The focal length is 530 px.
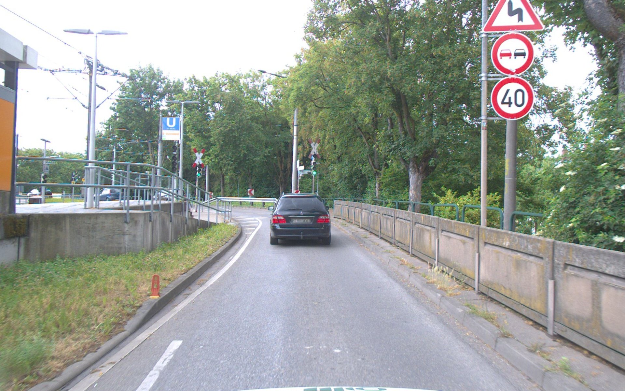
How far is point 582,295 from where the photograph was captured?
475 centimetres

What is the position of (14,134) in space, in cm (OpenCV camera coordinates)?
(-489, -89, 848)

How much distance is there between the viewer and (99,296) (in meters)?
6.60

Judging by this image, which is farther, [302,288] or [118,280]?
[302,288]

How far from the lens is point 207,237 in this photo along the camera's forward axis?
47.5 ft

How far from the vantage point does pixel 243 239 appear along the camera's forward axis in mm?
16711

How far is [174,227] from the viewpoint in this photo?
12879 mm

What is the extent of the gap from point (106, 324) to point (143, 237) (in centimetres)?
502

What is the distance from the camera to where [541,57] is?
22.6 ft

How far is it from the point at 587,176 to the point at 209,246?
8.10 meters

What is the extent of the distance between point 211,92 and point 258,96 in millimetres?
7185

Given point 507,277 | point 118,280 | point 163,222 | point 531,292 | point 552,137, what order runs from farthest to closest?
point 552,137 > point 163,222 > point 118,280 > point 507,277 > point 531,292

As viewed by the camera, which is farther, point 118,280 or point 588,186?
point 588,186

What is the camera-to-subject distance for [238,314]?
6718 millimetres

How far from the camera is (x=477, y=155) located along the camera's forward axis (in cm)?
2100

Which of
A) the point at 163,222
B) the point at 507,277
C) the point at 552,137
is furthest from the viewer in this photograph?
the point at 552,137

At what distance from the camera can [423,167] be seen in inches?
929

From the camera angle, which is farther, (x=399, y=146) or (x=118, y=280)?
(x=399, y=146)

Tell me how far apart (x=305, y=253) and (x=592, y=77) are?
7173 mm

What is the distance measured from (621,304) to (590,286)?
17.4 inches

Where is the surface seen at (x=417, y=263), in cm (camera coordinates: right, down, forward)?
(190, 129, 1001)

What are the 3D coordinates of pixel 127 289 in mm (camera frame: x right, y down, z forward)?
(-2586, 1253, 7147)

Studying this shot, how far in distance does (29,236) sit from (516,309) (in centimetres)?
766
